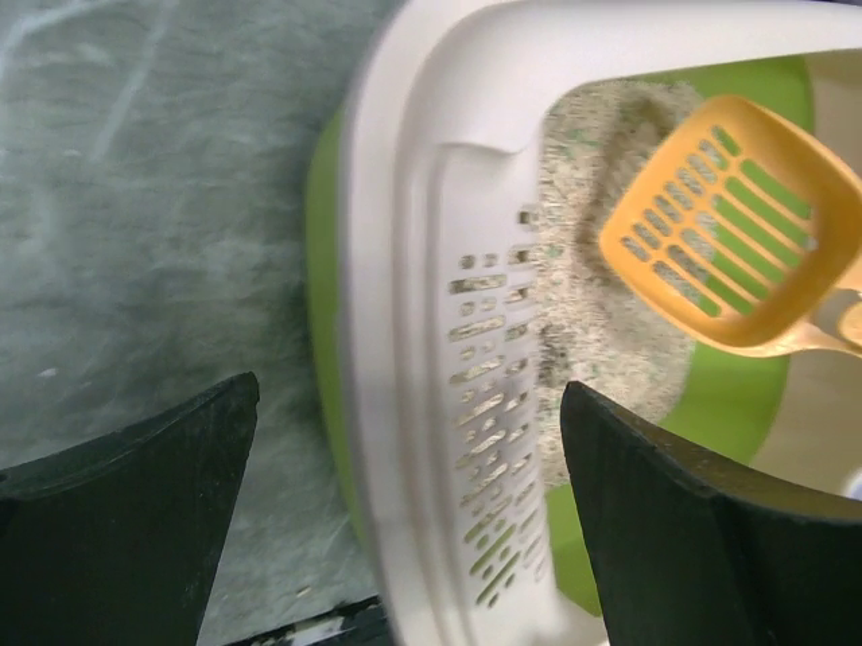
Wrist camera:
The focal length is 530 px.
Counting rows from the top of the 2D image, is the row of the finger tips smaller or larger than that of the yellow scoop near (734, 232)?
Larger
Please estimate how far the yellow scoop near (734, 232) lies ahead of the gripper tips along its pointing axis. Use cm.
Approximately 13.2 cm
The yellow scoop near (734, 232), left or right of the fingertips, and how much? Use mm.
Right 163 mm
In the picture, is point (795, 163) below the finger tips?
No
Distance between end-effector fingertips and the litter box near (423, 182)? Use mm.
Approximately 57 mm
